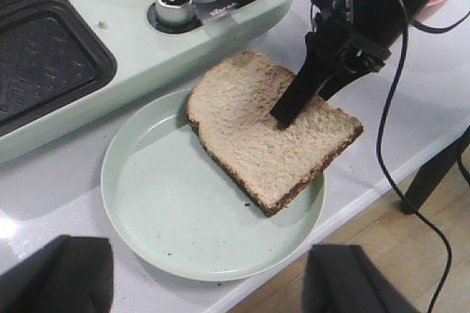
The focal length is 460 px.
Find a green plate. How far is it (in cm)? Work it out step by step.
Location: (173, 205)
Endpoints: (112, 141), (290, 254)
Apparent span = sqrt((290 - 112)^2 + (254 - 141)^2) = 211 px
True span: about 17.5 cm
Depth = focal length * true span / apparent span = 460 * 17.5 / 211 = 38.2 cm
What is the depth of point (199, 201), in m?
0.385
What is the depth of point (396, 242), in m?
1.198
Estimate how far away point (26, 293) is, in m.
0.085
